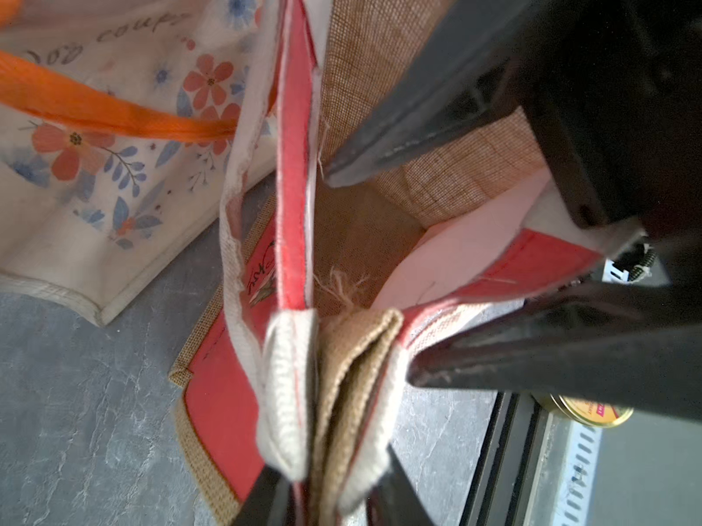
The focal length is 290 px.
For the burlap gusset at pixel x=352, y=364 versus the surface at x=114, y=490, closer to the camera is the burlap gusset at pixel x=352, y=364.
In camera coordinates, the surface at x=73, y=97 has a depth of 0.096 m.
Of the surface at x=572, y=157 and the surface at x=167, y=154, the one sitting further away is the surface at x=167, y=154.
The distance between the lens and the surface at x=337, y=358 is 0.080 m.
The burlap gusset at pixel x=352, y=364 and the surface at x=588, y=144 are 0.096 m apart.
